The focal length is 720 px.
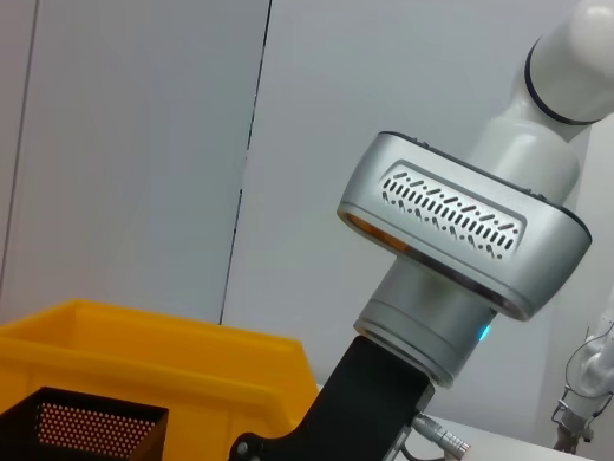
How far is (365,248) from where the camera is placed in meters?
0.887

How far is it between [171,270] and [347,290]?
0.739 feet

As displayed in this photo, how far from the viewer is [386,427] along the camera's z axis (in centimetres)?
31.5

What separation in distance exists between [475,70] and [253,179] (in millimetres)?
301

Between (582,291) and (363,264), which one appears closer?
(363,264)

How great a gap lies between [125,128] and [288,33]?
31.2 centimetres

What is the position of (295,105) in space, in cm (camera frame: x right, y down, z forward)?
(-1.4, -15.7, 90.5)

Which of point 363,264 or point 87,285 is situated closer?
point 87,285

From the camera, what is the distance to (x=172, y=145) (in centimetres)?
75.6

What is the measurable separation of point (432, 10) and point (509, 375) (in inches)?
17.22

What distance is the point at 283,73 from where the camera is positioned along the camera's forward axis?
35.70 inches

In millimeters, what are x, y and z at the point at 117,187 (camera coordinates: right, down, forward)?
(-179, -41, 678)

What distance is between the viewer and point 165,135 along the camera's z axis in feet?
2.426

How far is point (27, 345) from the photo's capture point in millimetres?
430

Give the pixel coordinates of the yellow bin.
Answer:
(138, 356)

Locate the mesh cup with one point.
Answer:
(67, 458)

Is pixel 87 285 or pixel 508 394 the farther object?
pixel 508 394

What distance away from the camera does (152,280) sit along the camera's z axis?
76.6 centimetres

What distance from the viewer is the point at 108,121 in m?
0.646
